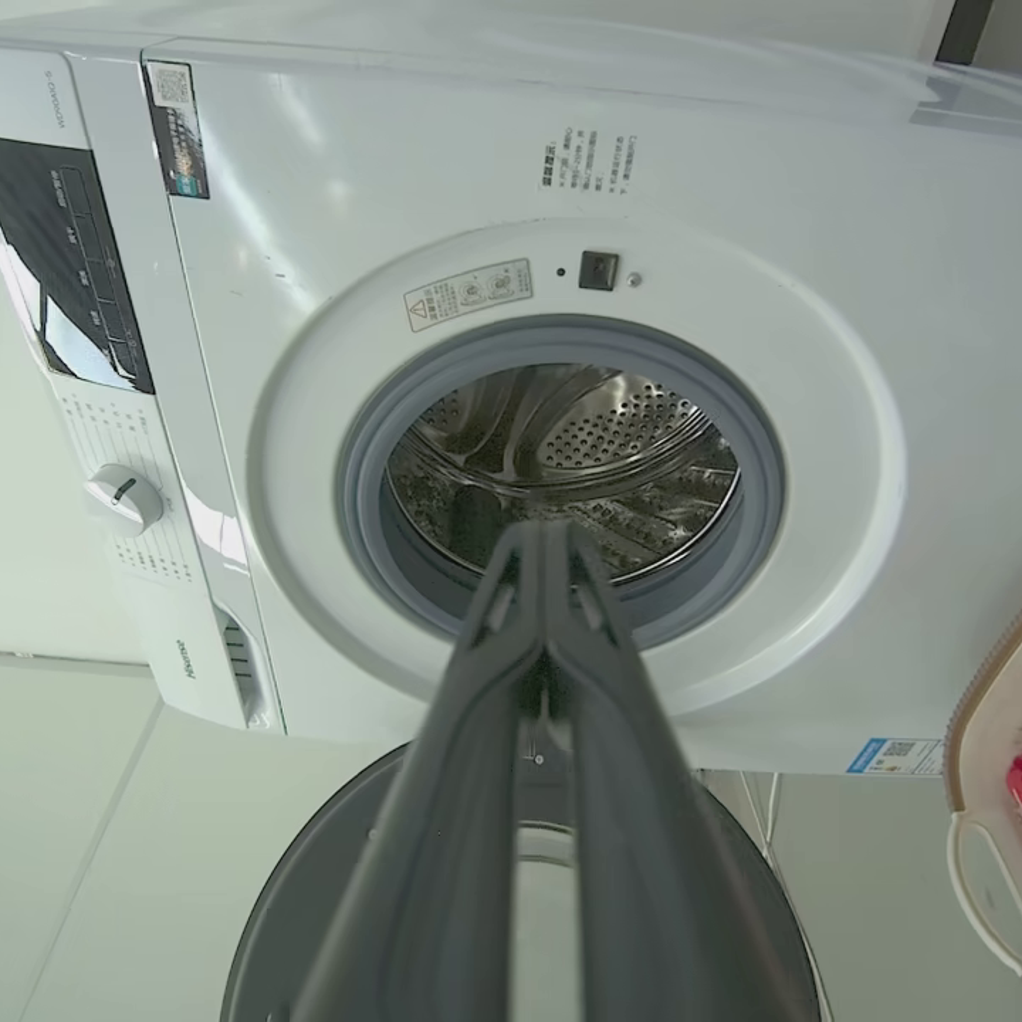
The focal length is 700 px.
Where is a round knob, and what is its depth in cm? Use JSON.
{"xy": [125, 506], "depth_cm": 51.8}
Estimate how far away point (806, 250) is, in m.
0.391
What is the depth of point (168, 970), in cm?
104.0
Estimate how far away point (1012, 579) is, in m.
0.548
